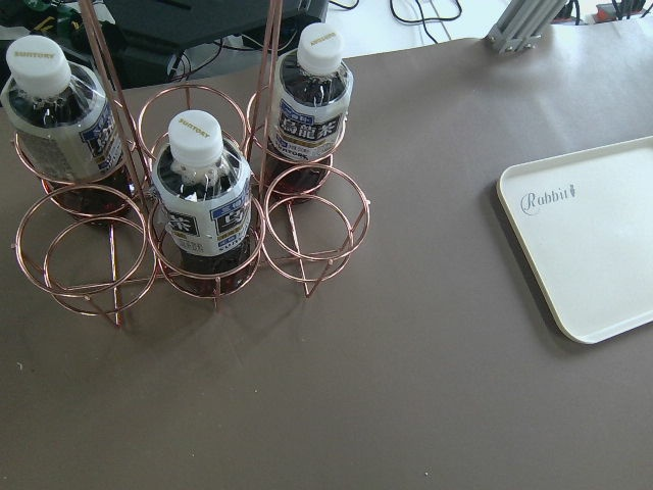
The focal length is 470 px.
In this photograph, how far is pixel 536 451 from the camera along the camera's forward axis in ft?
1.54

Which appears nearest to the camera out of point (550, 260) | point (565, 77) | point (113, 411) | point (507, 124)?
point (113, 411)

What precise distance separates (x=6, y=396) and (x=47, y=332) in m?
0.06

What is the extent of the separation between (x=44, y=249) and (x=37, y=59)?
22.5 cm

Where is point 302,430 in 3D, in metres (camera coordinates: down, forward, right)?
(0.166, 0.432, -0.022)

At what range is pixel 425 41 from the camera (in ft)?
2.53

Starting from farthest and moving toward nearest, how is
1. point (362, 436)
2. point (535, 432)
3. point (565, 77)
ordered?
point (565, 77) → point (535, 432) → point (362, 436)

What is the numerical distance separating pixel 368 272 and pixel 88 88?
306 mm

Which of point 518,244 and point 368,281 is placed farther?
point 518,244

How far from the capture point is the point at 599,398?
1.656ft

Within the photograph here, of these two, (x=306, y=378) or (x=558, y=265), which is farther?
(x=558, y=265)

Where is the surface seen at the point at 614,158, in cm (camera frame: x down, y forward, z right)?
(-11.8, 62.5, 38.0)

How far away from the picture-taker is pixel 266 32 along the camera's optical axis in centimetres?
26.9

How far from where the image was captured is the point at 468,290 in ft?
1.70

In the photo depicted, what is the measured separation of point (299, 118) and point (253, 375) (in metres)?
0.24

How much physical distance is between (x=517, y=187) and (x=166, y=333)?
1.413ft

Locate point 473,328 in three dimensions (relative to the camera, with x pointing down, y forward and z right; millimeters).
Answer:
(85, 503, 156)

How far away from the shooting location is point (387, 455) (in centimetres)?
44.0

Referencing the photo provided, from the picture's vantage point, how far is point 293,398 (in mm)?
440

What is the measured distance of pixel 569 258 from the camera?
557mm

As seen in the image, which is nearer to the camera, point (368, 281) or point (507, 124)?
point (368, 281)

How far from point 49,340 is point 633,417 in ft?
1.93

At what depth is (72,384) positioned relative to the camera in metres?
0.41
